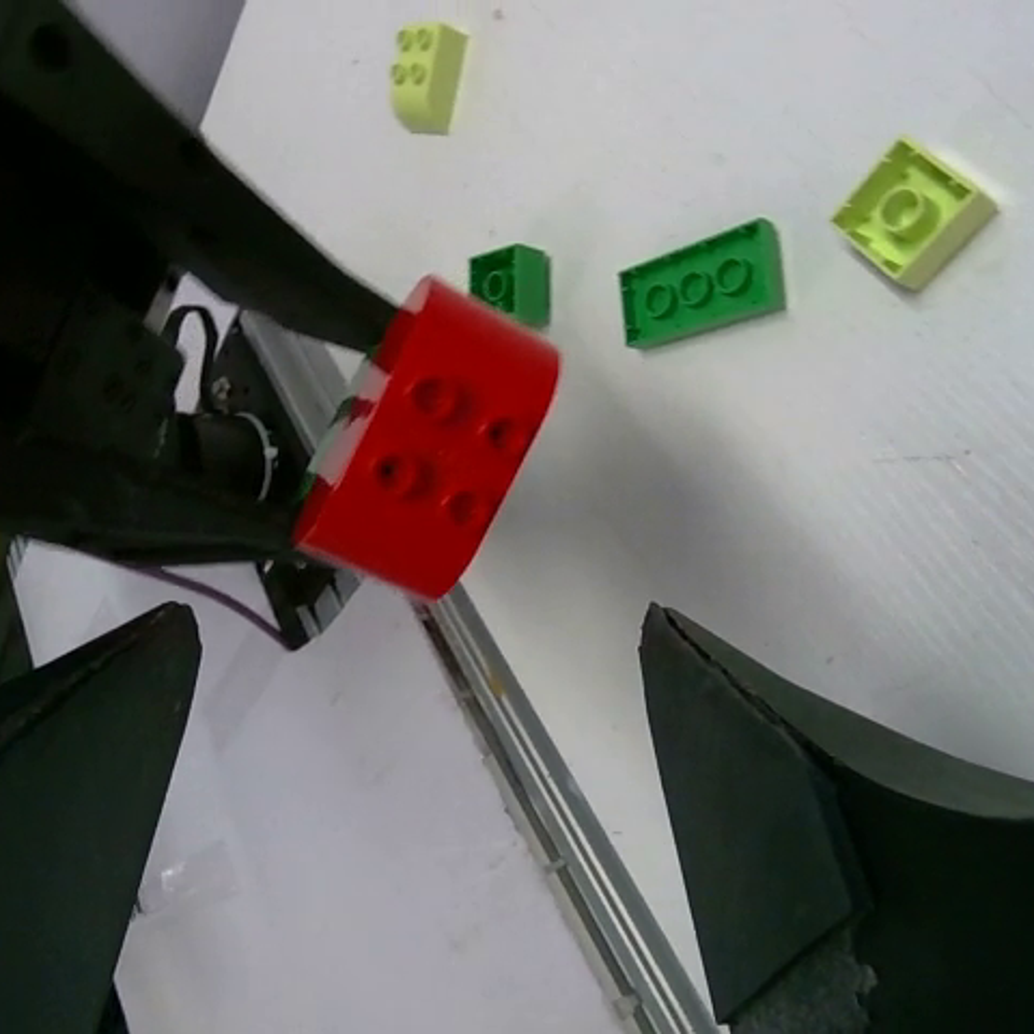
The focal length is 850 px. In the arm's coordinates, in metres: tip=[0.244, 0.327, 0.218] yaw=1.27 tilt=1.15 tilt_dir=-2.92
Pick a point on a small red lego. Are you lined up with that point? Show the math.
Small red lego: pixel (418, 468)
Spot straight below the gripper: (874, 592)
Error right in the picture ≈ -0.011 m
Error up in the picture ≈ 0.029 m
Picture right, in the arm's axes = (cos(yaw), sin(yaw)) = (cos(1.27), sin(1.27)) = (0.296, 0.955)
Picture up, in the arm's axes = (-sin(yaw), cos(yaw)) = (-0.955, 0.296)
Move = error right · picture right + error up · picture up = -0.011 · (0.296, 0.955) + 0.029 · (-0.955, 0.296) = (-0.031, -0.002) m
Goal = tip + move = (0.244, 0.327) + (-0.031, -0.002) = (0.213, 0.325) m
Length of the move = √((-0.031)² + (-0.002)²) = 0.031 m
Lined up (within 0.02 m)? 0.031 ≥ 0.02, so no
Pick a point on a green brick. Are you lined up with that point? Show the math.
Green brick: pixel (720, 281)
Spot straight below the gripper: (874, 592)
Error right in the picture ≈ -0.050 m
Error up in the picture ≈ 0.114 m
Picture right, in the arm's axes = (cos(yaw), sin(yaw)) = (cos(1.27), sin(1.27)) = (0.296, 0.955)
Picture up, in the arm's axes = (-sin(yaw), cos(yaw)) = (-0.955, 0.296)
Move = error right · picture right + error up · picture up = -0.050 · (0.296, 0.955) + 0.114 · (-0.955, 0.296) = (-0.124, -0.014) m
Goal = tip + move = (0.244, 0.327) + (-0.124, -0.014) = (0.120, 0.313) m
Length of the move = √((-0.124)² + (-0.014)²) = 0.125 m
Lined up (within 0.02 m)? 0.125 ≥ 0.02, so no
